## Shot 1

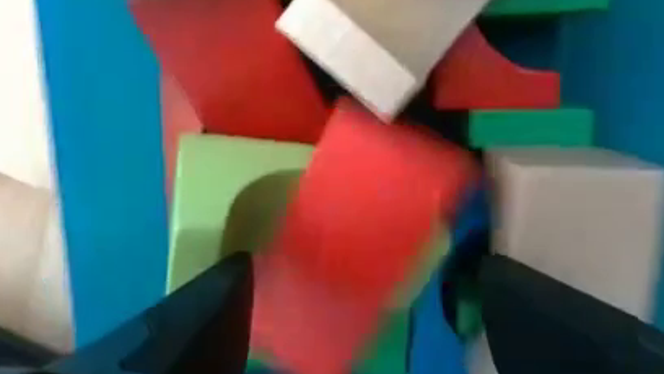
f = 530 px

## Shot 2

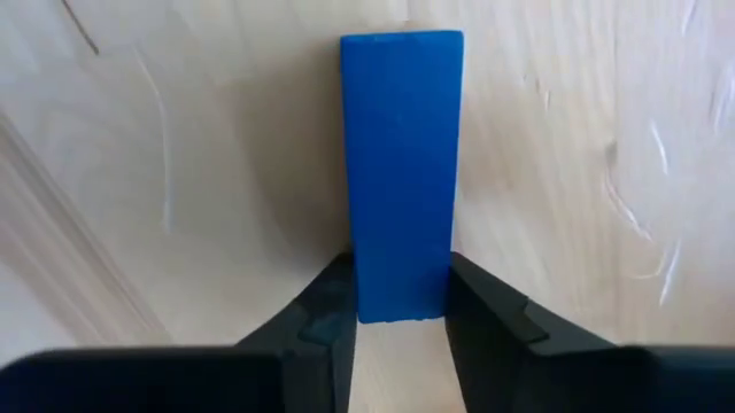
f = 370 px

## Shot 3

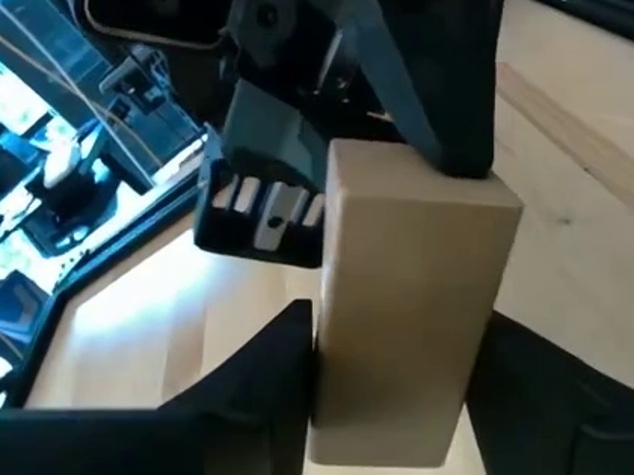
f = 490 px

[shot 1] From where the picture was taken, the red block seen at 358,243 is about 10 cm away.
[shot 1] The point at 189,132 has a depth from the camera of 11 cm.
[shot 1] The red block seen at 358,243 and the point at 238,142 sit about 3 cm from each other.
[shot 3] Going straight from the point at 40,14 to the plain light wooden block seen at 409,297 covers 342 cm.
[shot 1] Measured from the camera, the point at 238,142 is 10 cm away.
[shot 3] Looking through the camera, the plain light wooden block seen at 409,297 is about 8 cm away.
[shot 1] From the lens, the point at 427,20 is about 9 cm away.
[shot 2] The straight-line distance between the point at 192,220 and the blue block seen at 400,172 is 5 cm.
